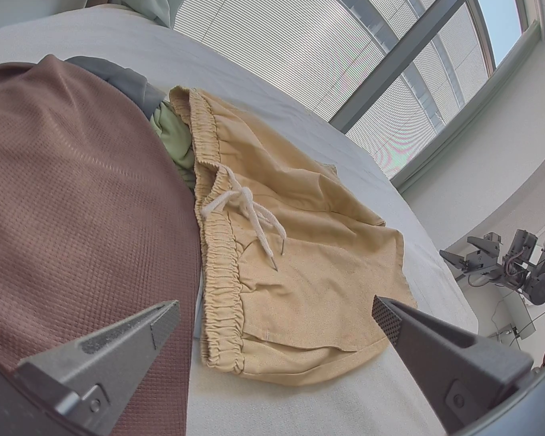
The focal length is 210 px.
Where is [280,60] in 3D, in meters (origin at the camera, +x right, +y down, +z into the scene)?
(0.047, -0.900, 0.995)

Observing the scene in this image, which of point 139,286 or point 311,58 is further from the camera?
point 311,58

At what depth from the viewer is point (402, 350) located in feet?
0.221

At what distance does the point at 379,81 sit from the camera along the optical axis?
115.5 cm

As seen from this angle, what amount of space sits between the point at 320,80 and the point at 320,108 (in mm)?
204

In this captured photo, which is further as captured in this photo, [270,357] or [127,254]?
[270,357]

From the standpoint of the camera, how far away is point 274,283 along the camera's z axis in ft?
0.647

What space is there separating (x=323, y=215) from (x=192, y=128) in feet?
0.762

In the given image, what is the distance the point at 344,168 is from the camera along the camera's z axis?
69.3cm

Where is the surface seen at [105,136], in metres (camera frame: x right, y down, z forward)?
(-0.138, -0.064, 0.133)

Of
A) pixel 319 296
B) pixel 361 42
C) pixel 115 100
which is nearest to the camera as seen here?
pixel 115 100

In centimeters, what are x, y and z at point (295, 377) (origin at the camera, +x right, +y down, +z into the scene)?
(1.8, 13.1, 14.7)

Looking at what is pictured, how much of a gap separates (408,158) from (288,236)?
6.992 ft

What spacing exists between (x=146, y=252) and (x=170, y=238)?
2.7 cm

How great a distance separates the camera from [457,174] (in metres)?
1.520

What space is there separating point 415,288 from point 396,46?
1.565 m

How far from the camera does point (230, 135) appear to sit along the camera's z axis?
224 mm

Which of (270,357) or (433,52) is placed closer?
(270,357)

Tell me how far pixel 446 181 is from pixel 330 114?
133.0 cm

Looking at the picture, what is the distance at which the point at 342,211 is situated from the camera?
36.1 cm

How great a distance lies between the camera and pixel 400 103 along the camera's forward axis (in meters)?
1.312

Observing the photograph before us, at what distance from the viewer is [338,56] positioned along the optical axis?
1.031m

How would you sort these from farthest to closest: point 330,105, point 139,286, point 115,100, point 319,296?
point 330,105, point 319,296, point 115,100, point 139,286
